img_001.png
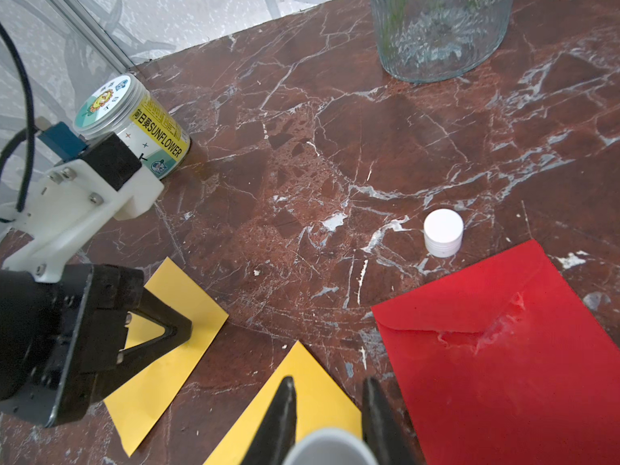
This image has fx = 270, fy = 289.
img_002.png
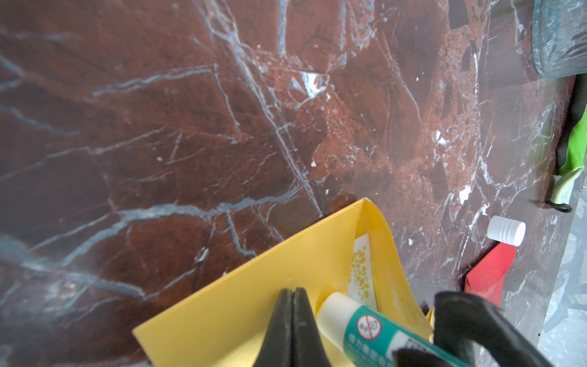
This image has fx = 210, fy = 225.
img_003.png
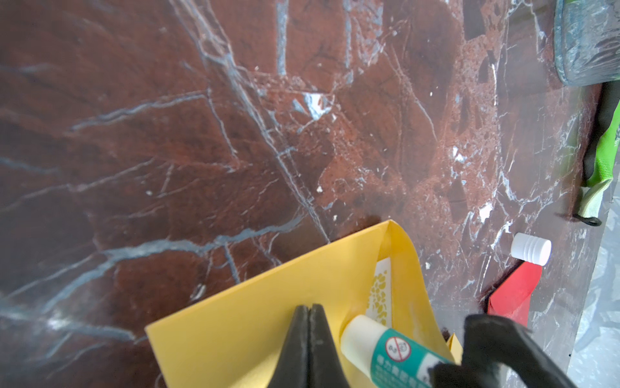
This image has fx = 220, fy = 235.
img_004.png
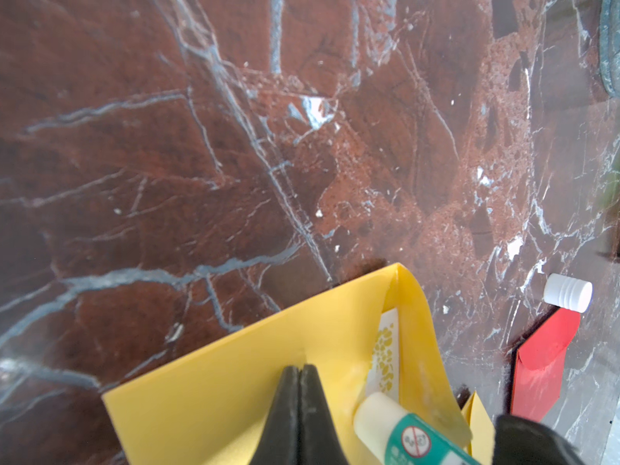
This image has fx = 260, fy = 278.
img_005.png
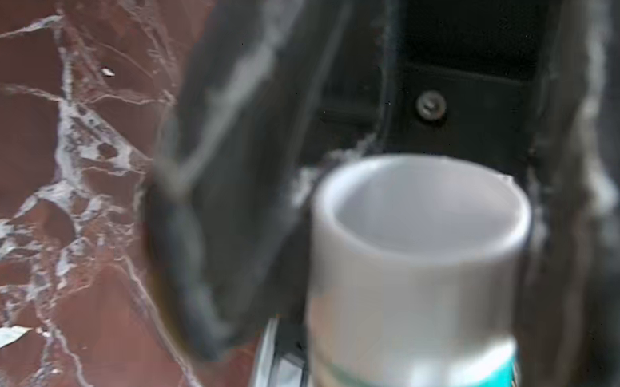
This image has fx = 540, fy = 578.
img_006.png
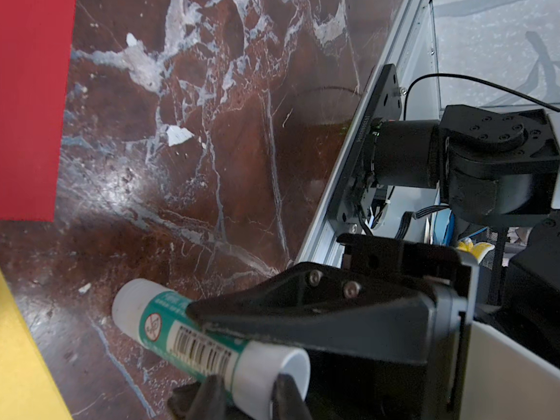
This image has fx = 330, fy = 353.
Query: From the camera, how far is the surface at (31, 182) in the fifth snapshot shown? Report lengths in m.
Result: Depth: 0.357m.
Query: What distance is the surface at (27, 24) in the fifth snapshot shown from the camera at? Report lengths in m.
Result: Maybe 0.409m.
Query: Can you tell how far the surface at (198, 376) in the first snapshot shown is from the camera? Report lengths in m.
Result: About 0.213m.
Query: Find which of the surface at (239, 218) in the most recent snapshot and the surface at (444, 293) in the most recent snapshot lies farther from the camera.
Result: The surface at (239, 218) in the most recent snapshot is deeper.
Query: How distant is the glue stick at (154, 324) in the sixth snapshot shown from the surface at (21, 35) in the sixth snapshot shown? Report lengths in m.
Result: It comes to 0.105m.
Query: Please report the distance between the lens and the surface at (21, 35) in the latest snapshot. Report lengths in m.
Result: Around 0.098m.
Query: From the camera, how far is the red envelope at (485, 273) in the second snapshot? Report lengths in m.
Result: The camera is 0.214m from the red envelope at (485, 273) in the second snapshot.
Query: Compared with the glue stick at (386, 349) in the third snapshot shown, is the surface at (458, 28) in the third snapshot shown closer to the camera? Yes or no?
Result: No
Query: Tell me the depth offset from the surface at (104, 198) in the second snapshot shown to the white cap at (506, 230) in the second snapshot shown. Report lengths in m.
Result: by 0.141m
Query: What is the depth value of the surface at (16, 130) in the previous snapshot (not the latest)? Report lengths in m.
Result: I'd estimate 0.366m.
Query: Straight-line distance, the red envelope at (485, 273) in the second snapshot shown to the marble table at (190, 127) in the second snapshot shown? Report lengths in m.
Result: Best guess: 0.296m.
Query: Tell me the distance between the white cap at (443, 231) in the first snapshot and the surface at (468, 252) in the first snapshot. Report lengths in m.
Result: Approximately 0.027m.
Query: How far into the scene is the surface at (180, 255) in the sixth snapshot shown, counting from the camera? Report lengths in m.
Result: 0.168m, roughly.
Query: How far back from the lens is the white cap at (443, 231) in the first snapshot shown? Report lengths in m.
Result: Its depth is about 0.169m.
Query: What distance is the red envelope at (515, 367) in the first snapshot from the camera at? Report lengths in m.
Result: I'd say 0.138m.
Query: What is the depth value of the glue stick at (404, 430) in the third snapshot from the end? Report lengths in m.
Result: About 0.102m.
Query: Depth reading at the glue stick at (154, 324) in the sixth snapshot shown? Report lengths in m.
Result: 0.123m, roughly.
